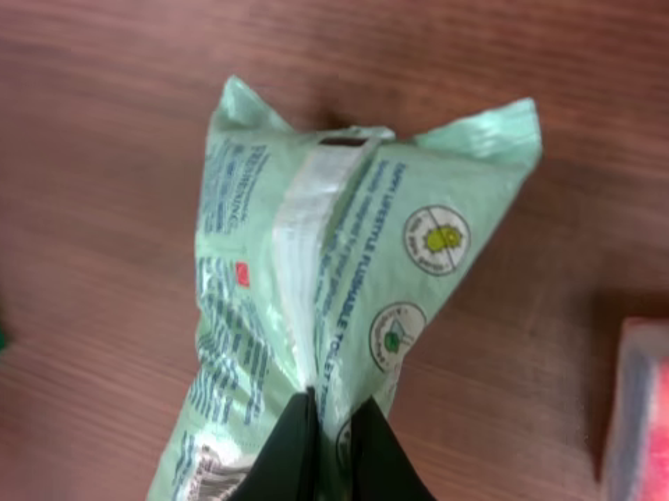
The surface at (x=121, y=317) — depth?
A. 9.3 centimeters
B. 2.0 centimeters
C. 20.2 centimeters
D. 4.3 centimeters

C

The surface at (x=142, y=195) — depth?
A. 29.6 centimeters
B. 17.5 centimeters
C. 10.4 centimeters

B

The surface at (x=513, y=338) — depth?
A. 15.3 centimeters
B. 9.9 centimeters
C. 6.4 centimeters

A

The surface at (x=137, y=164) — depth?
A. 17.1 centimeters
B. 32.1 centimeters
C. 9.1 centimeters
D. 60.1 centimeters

A

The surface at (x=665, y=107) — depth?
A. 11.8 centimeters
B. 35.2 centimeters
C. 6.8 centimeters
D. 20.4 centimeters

A

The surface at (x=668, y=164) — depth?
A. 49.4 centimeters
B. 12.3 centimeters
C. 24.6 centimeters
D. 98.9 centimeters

B

